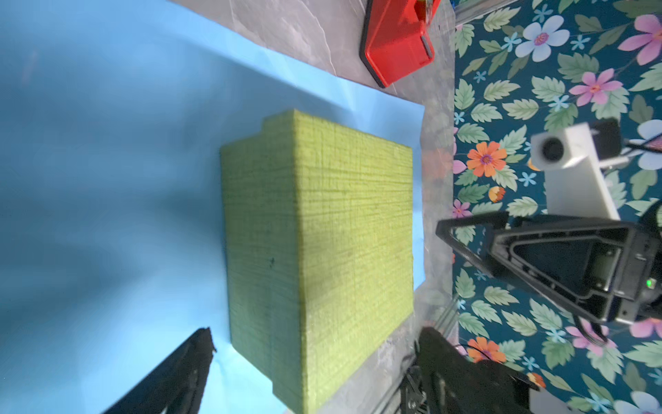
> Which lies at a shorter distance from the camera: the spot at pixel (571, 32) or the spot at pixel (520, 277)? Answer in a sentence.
Looking at the spot at pixel (571, 32) and the spot at pixel (520, 277), the camera sits closer to the spot at pixel (520, 277).
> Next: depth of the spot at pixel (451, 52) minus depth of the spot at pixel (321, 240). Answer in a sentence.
The front-to-back separation from the spot at pixel (321, 240) back to the spot at pixel (451, 52) is 18.9 in.
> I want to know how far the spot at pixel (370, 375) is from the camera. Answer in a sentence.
The image puts the spot at pixel (370, 375) at a depth of 11.9 in.
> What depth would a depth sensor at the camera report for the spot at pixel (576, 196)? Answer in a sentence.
Looking through the camera, the spot at pixel (576, 196) is about 7.8 in away.
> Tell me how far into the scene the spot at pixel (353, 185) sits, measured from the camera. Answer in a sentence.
By my estimate, the spot at pixel (353, 185) is 5.1 in from the camera.
